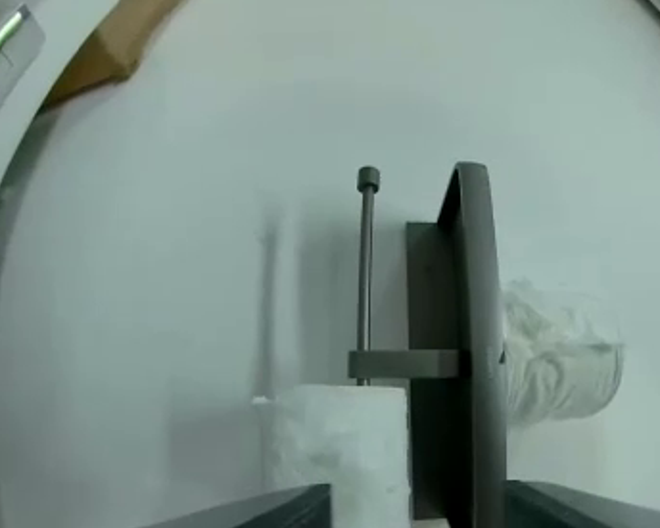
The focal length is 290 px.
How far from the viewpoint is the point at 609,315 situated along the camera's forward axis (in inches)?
5.16

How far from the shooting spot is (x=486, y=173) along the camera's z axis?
184mm

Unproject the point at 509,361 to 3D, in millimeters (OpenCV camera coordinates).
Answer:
(104, 54, 140)

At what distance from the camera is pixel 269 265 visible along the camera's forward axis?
11.31 inches

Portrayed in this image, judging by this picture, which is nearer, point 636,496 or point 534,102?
point 636,496

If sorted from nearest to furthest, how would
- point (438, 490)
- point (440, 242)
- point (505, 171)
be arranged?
1. point (438, 490)
2. point (440, 242)
3. point (505, 171)

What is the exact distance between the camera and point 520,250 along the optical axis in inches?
10.99

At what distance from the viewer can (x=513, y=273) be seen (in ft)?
0.881

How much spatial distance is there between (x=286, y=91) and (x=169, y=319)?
30.8cm

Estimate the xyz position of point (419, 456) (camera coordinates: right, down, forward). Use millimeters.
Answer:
(69, 161, 200)

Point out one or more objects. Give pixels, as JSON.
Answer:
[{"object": "strip", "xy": [348, 475]}, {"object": "bare holder rod", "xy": [367, 265]}]

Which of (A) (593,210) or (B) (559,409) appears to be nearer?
(B) (559,409)

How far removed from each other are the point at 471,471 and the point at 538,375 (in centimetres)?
7.4

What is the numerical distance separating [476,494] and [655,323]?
37.7 centimetres

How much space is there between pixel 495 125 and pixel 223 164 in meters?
0.342

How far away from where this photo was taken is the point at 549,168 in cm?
32.5

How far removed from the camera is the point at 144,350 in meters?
0.273

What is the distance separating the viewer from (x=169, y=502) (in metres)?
0.216
